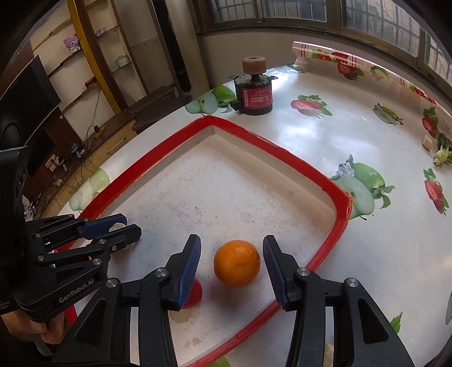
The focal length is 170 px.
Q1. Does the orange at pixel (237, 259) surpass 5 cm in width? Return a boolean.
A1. false

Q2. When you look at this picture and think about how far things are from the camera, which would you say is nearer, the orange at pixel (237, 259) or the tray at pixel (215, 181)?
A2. the orange

